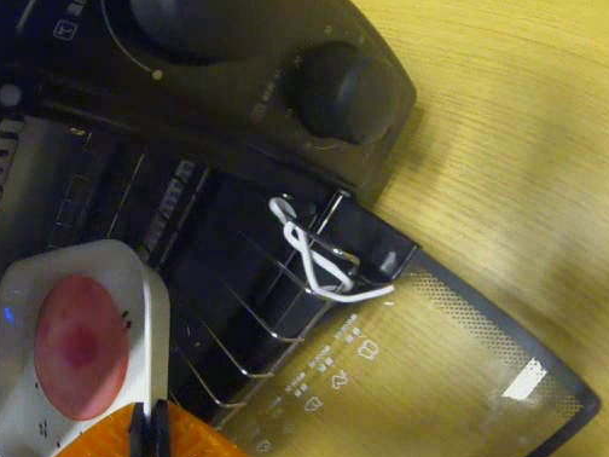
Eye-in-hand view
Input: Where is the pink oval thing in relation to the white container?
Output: The pink oval thing is in the white container.
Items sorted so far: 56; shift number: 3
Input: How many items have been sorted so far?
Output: 56 items
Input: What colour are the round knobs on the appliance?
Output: Black
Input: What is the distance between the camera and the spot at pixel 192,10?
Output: 6.7 cm
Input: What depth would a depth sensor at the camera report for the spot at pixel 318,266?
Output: 14.8 cm
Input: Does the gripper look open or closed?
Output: Closed, on a white container
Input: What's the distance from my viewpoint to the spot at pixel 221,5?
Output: 7.1 cm
